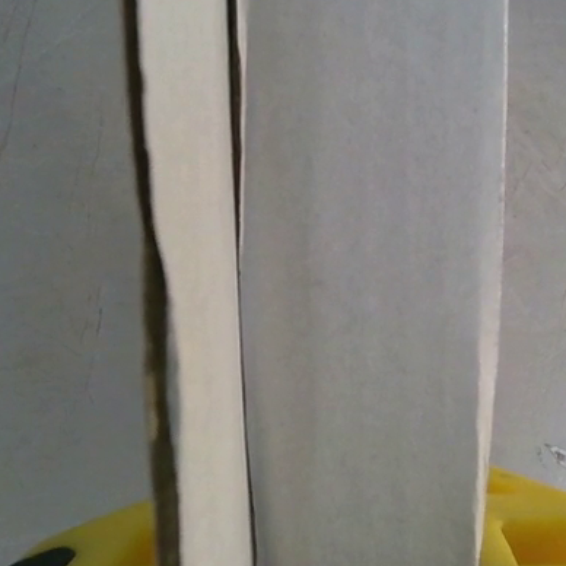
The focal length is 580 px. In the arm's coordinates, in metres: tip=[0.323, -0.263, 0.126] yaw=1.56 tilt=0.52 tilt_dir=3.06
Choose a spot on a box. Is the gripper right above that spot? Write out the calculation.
Box: pixel (365, 285)
Spot straight below the gripper: (361, 488)
Gap right in the image ≈ -0.001 m
Gap up in the image ≈ 0.031 m
Image right, in the arm's axes = (cos(yaw), sin(yaw)) = (cos(1.56), sin(1.56)) = (0.011, 1.000)
Image up, in the arm's axes = (-sin(yaw), cos(yaw)) = (-1.000, 0.011)
Move = gap right × image right + gap up × image up = -0.001 × (0.011, 1.000) + 0.031 × (-1.000, 0.011) = (-0.031, -0.001) m
Goal = tip + move = (0.323, -0.263) + (-0.031, -0.001) = (0.292, -0.264) m
Distance to move = √((-0.031)² + (-0.001)²) = 0.031 m
Lined up (within 0.02 m)? 0.031 ≥ 0.02, so no
